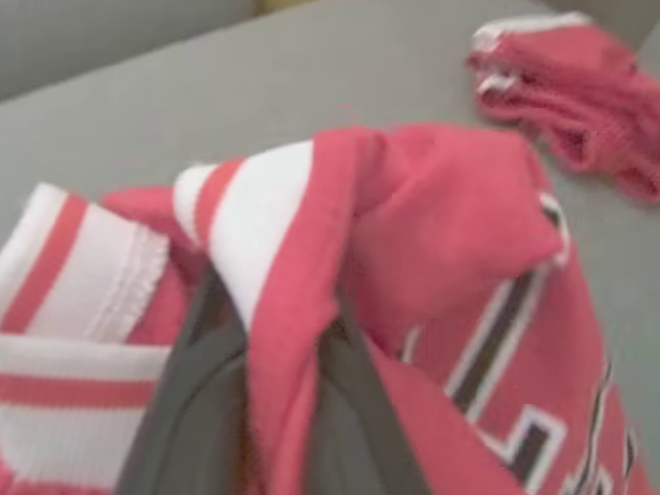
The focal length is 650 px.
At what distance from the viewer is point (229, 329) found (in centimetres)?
8.0

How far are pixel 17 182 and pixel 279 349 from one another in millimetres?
283

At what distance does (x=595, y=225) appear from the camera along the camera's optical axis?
0.392 meters

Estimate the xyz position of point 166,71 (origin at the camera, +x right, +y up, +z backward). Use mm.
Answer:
(-105, 113, -401)

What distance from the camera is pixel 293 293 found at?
0.256ft

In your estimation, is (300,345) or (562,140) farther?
(562,140)

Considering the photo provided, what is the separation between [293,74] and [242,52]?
43 mm

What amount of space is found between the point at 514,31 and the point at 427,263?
15.19 inches

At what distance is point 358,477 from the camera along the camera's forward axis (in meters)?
0.065

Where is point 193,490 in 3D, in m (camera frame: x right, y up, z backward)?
(-0.013, -0.024, -0.064)

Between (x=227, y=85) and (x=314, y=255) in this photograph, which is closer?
(x=314, y=255)

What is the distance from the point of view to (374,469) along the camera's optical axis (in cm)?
6.6

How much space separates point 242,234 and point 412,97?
363 mm

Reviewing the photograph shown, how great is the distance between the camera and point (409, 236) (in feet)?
0.333

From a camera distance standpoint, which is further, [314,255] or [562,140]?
[562,140]

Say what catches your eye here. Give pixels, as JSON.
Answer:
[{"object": "red jersey", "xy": [475, 213]}]

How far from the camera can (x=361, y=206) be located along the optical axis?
9.6cm

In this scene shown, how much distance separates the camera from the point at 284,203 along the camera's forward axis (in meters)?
0.085
